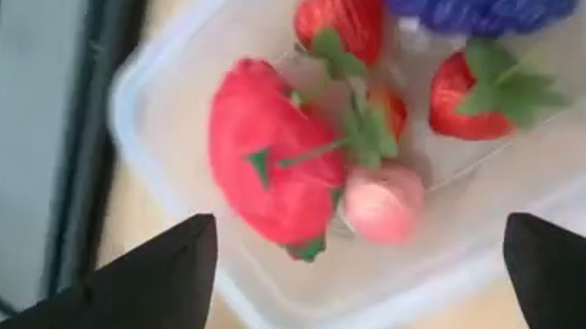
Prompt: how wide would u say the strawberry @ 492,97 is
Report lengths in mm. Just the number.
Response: 34

